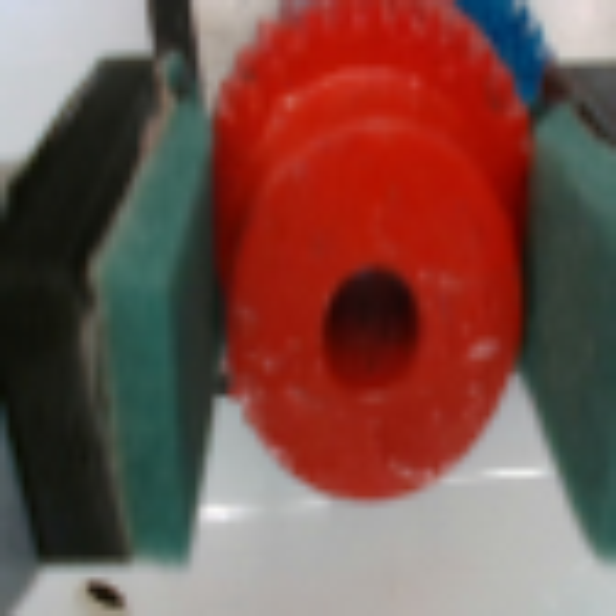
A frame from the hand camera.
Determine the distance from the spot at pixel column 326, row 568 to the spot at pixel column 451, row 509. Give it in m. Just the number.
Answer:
0.100
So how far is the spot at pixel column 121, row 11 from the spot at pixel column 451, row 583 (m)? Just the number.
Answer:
0.451
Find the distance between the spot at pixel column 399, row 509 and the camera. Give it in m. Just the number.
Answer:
0.369
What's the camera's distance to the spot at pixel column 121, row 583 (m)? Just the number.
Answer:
0.375
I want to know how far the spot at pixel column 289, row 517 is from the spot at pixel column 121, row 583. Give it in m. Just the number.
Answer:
0.141
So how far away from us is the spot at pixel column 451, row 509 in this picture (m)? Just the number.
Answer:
0.371
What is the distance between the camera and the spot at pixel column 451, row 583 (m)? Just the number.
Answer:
0.390
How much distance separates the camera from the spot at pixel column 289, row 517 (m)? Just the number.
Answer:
0.366
